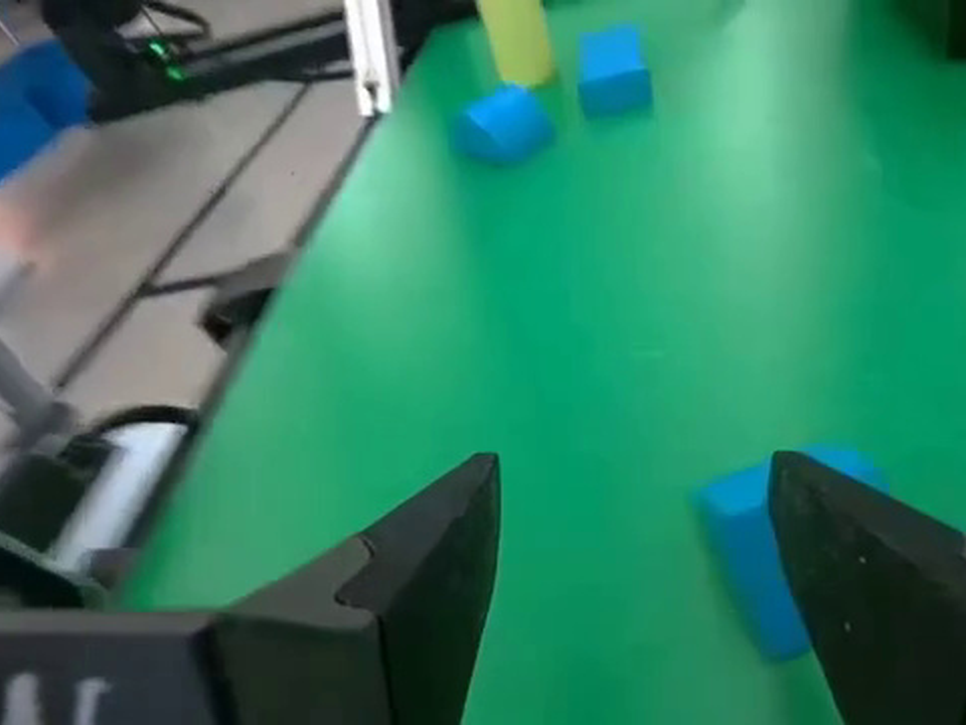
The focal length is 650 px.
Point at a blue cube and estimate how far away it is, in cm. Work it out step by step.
Position in the image: (614, 87)
Opposite edges: (579, 77), (644, 64)
Apparent span = √((644 - 579)² + (77 - 64)²) = 66 px
Physical span ≈ 2.9 cm
Distance = focal length × physical span / apparent span = 650 × 2.9 / 66 = 28.6 cm
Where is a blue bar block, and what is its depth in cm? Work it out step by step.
Position in the image: (502, 127)
Opposite edges: (464, 151), (540, 106)
Apparent span = √((540 - 464)² + (151 - 106)²) = 88 px
Physical span ≈ 3.8 cm
Distance = focal length × physical span / apparent span = 650 × 3.8 / 88 = 28.1 cm
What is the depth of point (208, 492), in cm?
19.0
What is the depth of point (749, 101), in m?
0.264
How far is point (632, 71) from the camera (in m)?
0.276
